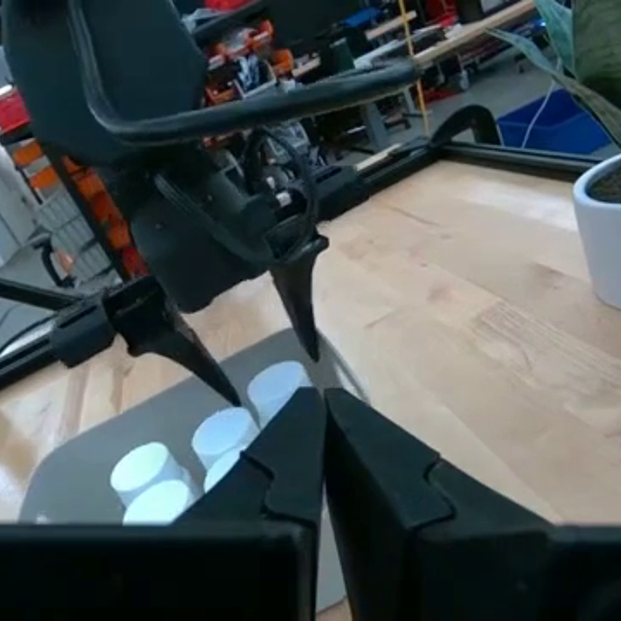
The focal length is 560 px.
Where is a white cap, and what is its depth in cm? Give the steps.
Location: (282, 371)
Edges: (254, 406), (300, 365)
Span in the image = sqrt((300 - 254)^2 + (406 - 365)^2) = 62 px
Actual span: about 3.6 cm
Depth = focal length * actual span / span in the image = 560 * 3.6 / 62 = 32.5 cm
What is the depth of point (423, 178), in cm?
73.7
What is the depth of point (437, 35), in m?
2.51
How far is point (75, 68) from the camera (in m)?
0.18
